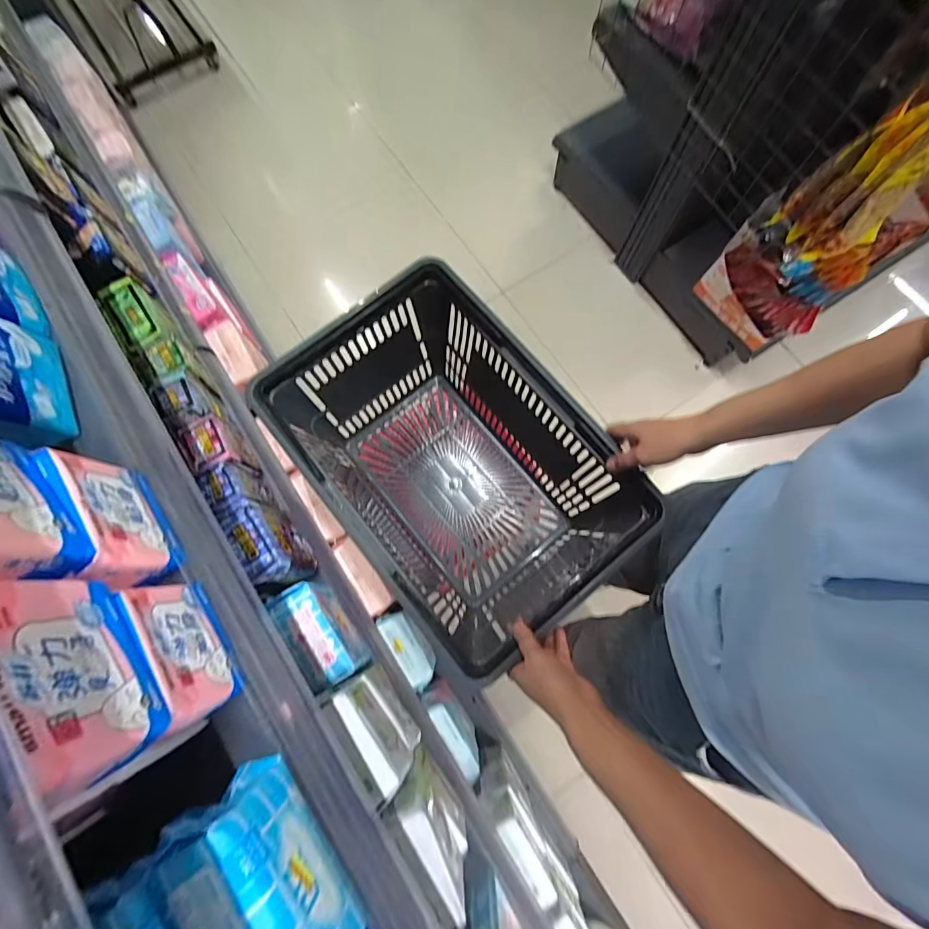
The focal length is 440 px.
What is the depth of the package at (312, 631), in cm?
59.9
